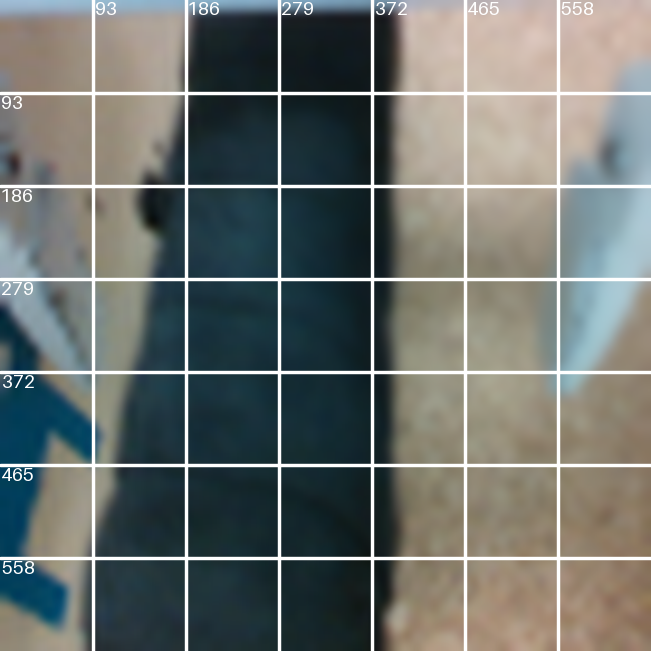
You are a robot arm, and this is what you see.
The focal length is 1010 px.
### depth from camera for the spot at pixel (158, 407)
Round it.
It's 10 cm away.

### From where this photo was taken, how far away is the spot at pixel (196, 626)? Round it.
Its depth is about 9 cm.

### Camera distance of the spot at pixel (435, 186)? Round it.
The camera is 30 cm from the spot at pixel (435, 186).

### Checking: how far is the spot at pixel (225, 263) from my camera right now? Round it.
Approximately 11 cm.

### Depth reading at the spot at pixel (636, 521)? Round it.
Roughly 24 cm.

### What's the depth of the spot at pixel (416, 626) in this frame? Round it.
It's 24 cm away.

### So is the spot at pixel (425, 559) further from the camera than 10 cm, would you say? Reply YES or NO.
YES

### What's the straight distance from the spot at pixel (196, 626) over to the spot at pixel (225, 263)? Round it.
Close to 4 cm.

